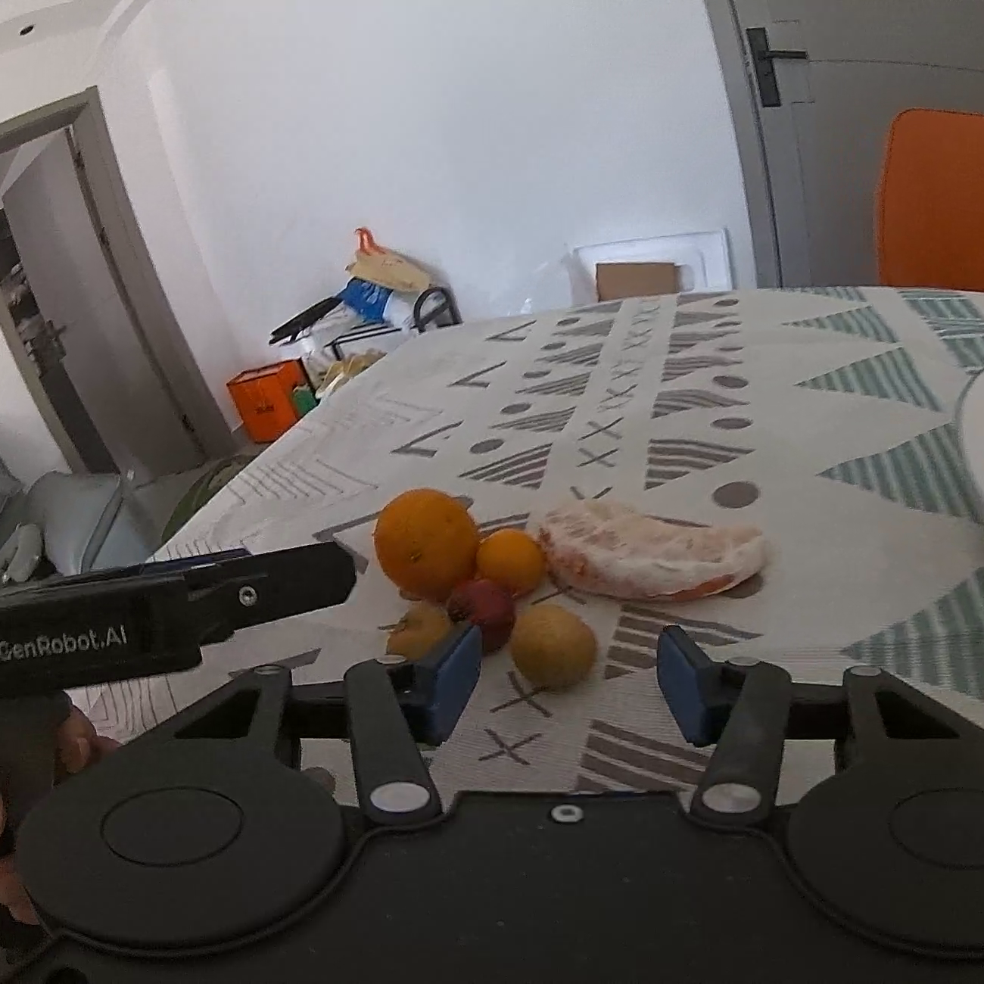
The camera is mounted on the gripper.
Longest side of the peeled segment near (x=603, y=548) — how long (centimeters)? 8 centimeters
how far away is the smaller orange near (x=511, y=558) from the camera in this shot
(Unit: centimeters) 20 centimeters
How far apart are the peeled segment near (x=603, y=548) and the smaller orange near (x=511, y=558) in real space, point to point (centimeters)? 3 centimeters
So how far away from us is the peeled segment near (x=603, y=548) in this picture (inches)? 8 inches
